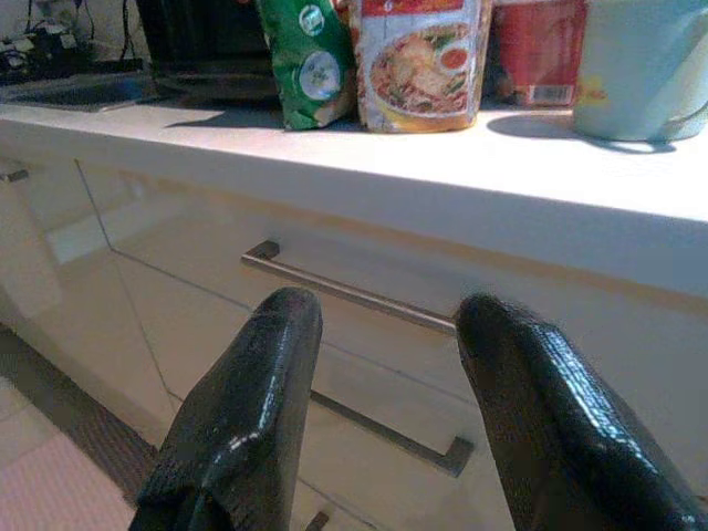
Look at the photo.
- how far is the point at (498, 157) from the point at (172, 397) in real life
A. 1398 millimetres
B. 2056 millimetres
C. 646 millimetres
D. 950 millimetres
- C
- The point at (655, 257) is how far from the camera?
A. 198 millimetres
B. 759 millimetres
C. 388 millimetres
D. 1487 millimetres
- A
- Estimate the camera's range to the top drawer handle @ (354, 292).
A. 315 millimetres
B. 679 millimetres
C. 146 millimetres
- A
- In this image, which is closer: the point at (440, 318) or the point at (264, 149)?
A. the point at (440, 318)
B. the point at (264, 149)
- A
